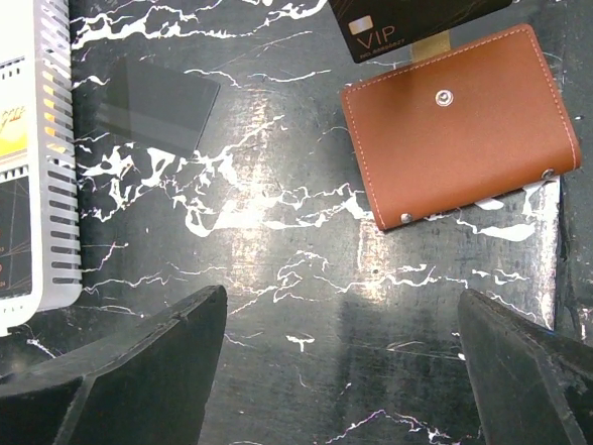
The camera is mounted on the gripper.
Query: Were the dark card located at (381, 24) swapped with the black card located at (2, 280), would the dark card located at (381, 24) move toward the right side of the frame?
Result: No
Query: Once the image is turned upside down by a half-turn rotation, is the dark card located at (381, 24) on the left or right of the black card located at (2, 280)?
Result: Left
